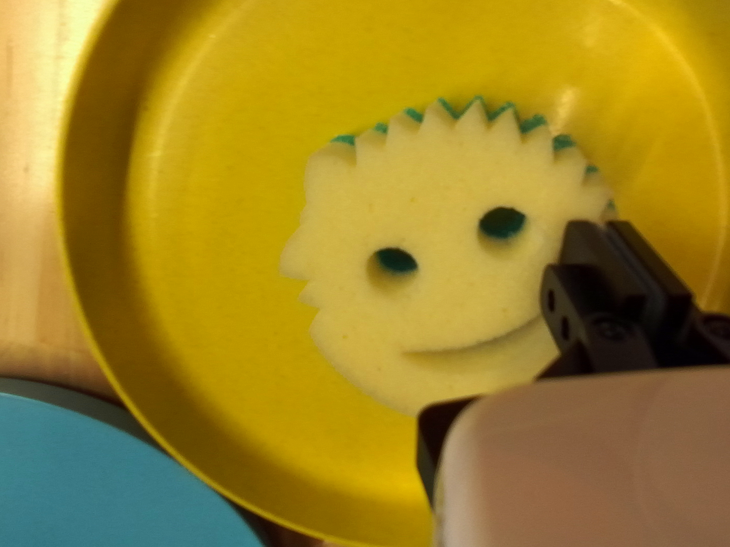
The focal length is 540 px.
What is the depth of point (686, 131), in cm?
18.3
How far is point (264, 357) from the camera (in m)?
0.217
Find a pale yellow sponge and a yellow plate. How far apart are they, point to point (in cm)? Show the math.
Pale yellow sponge: pixel (445, 274), depth ≈ 16.1 cm
Yellow plate: pixel (221, 406), depth ≈ 22.5 cm
Gap across the image ≈ 10.2 cm
Depth gap = 22.5 - 16.1 = 6.4 cm
Total distance = sqrt(gap across the image^2 + depth gap^2) = sqrt(10.2^2 + 6.4^2) = 12.0 cm
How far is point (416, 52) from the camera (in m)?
0.175
